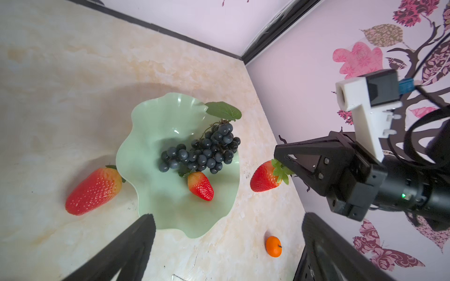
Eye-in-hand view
(1) Need the vertical delta between the gripper's pointing axis and the orange in end-effector coordinates.
Solution: Down: 32.5 cm.
(2) sideways offset the strawberry @ (97, 189) vs gripper
Solution: Left: 15.9 cm.
(3) From the wrist camera, does the fruit bowl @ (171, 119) show up left or right of the gripper?
Solution: Left.
(4) Please say whether the orange lies to the right of the robot's hand. (Y/N)
Solution: Y.
(5) fingertips to the orange, forward component along the gripper's pointing direction only?
Solution: 16.9 cm.
